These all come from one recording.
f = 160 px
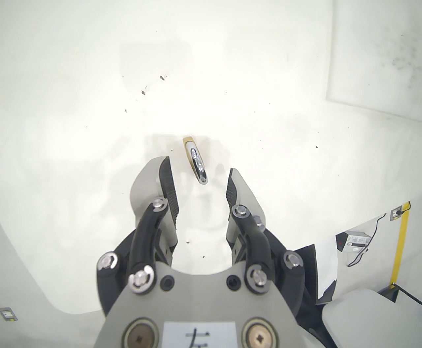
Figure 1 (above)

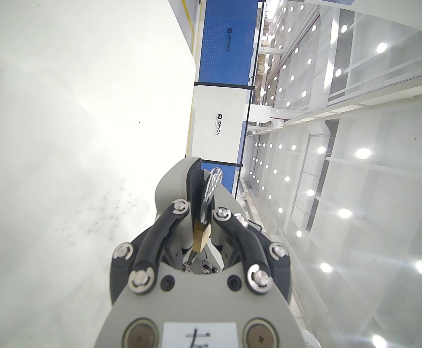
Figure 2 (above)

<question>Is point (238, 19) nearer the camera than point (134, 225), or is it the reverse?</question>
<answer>point (134, 225)</answer>
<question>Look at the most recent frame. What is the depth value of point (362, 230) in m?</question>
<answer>5.235</answer>
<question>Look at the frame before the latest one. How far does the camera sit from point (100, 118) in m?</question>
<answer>0.153</answer>
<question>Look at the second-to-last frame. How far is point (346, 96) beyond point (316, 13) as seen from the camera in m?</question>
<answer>0.028</answer>
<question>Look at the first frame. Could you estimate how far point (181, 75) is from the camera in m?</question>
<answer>0.154</answer>
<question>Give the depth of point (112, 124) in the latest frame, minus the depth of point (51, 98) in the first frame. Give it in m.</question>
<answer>0.050</answer>
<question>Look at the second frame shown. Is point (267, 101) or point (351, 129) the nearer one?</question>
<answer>point (351, 129)</answer>
